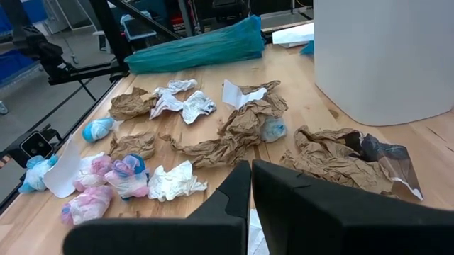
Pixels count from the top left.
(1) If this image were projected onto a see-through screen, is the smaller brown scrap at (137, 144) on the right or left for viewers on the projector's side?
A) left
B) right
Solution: A) left
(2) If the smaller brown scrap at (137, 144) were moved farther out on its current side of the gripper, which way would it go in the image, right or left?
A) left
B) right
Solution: A) left
